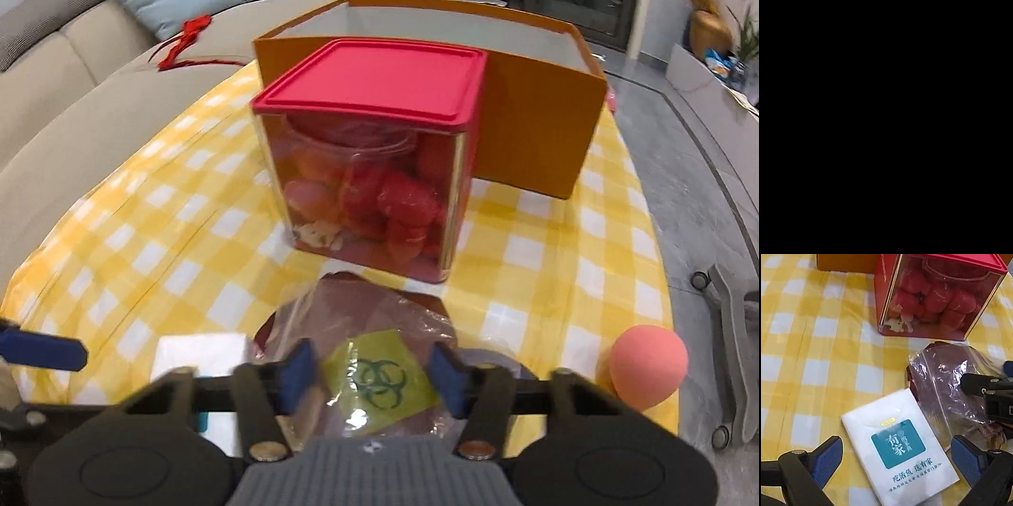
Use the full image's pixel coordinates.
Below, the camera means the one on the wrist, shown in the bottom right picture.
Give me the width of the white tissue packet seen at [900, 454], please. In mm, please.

68 mm

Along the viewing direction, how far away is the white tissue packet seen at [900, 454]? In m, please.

0.20 m

